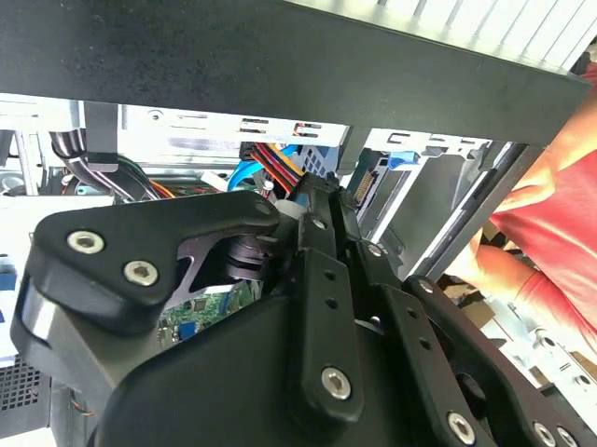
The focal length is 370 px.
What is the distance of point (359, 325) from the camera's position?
0.091m

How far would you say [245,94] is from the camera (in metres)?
0.118

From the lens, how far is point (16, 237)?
0.133 m

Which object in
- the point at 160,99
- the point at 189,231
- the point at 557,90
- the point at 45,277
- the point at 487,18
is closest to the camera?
the point at 45,277

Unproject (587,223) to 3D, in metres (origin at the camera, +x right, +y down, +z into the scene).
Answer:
(0.522, 0.004, 0.657)

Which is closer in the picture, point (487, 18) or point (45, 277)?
point (45, 277)

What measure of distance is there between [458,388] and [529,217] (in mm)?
802

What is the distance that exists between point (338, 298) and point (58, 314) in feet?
0.182

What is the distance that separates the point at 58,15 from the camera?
0.285 feet

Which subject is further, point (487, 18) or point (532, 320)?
point (532, 320)

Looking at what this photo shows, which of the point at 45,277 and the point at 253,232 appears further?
the point at 253,232

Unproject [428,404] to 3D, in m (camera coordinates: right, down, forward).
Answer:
(0.024, 0.033, 0.067)

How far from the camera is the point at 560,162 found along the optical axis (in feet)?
1.571

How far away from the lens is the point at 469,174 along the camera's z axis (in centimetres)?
22.6

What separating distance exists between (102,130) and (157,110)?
0.018m

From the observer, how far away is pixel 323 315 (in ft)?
0.252

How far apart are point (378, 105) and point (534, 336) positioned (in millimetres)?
2546

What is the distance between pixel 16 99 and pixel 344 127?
0.350 ft

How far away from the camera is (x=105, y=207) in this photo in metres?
0.078

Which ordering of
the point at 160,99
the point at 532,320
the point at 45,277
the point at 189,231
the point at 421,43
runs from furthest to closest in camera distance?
the point at 532,320 → the point at 421,43 → the point at 160,99 → the point at 189,231 → the point at 45,277

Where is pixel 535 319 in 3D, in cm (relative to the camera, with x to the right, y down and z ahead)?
(51.6, 21.2, 79.0)

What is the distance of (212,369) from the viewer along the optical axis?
0.063m
